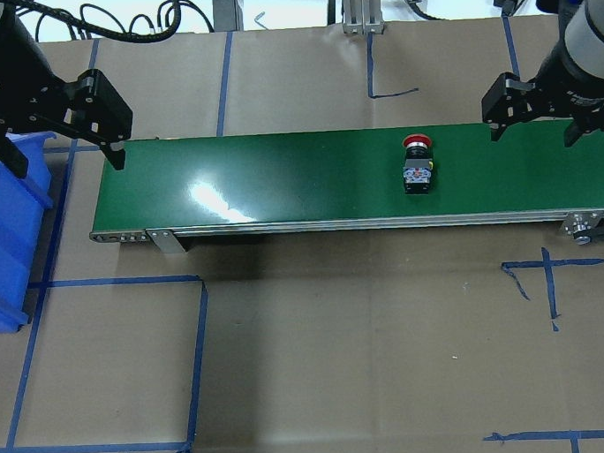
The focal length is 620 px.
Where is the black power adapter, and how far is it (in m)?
(227, 10), 1.209 m
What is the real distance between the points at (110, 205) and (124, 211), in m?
0.023
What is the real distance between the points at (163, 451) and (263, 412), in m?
0.136
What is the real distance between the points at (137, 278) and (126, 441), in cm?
23.5
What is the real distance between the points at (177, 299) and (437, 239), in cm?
38.4
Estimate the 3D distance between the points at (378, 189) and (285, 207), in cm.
13.2
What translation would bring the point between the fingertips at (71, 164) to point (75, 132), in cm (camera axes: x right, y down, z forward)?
3.5, -1.4, -6.8
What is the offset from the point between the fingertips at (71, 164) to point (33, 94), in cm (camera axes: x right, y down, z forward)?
2.6, -3.1, -11.5
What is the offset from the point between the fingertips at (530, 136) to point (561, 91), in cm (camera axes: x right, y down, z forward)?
-0.9, -1.0, -14.2
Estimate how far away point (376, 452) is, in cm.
77.7
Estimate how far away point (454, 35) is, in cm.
105.5
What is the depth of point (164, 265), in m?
0.907
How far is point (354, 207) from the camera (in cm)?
85.2
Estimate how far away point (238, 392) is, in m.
0.825
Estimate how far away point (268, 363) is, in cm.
83.6
